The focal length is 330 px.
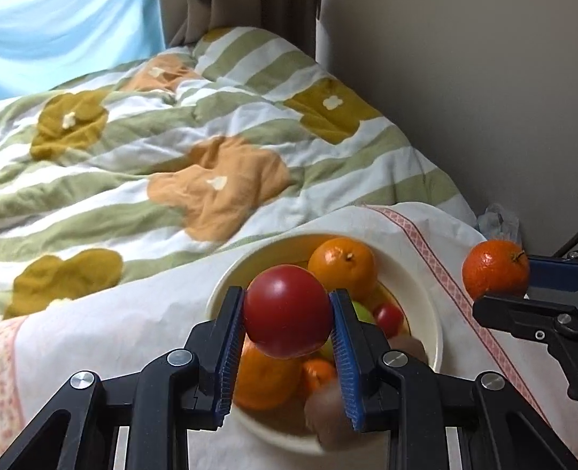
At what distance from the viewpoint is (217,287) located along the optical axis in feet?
0.871

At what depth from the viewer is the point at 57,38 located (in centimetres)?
85.6

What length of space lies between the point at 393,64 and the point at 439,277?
834 mm

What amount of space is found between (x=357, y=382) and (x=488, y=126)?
0.836 m

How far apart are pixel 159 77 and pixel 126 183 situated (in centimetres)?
43.0

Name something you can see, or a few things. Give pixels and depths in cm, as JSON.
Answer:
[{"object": "cream fruit bowl", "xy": [426, 314], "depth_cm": 26.6}, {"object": "small red fruit", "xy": [387, 317], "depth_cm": 26.1}, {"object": "red tomato", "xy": [287, 311], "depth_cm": 9.9}, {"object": "wall", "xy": [504, 47], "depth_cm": 54.0}]

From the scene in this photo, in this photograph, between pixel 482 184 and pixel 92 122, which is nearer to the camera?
pixel 92 122

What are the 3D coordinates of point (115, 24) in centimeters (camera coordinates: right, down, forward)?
(-67.6, -80.3, 94.8)

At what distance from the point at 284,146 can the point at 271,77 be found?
321mm

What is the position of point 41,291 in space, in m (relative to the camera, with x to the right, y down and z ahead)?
(-0.437, 0.109, 0.457)

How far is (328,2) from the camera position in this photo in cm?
101.2

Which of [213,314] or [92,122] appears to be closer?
[213,314]

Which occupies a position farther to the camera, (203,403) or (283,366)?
(283,366)

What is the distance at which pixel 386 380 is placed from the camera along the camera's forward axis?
76 mm

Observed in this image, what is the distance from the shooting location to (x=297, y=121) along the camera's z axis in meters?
0.723

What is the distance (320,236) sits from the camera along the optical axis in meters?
0.305

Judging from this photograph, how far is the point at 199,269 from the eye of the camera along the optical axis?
1.079 ft

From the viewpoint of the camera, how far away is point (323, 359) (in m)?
0.237
